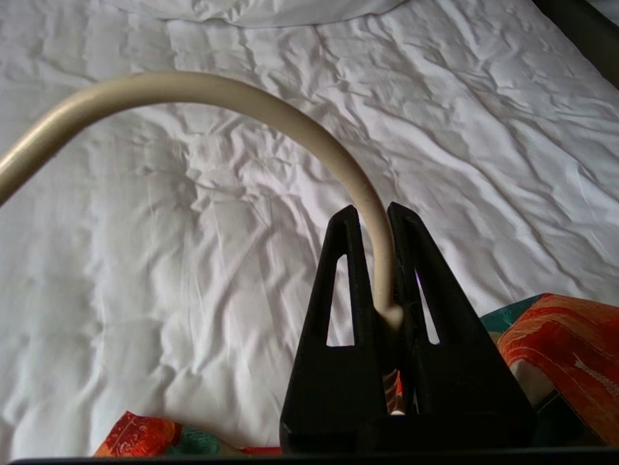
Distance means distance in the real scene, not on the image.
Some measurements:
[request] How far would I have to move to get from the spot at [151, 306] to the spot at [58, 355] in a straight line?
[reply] About 9.4 centimetres
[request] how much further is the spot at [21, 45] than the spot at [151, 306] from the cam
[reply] About 24.0 centimetres
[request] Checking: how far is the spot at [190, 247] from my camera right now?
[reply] About 48.9 centimetres
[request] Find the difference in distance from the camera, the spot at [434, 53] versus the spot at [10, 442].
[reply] About 31.7 centimetres
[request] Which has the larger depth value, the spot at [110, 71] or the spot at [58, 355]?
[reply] The spot at [110, 71]
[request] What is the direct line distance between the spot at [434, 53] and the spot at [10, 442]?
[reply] About 74.6 centimetres
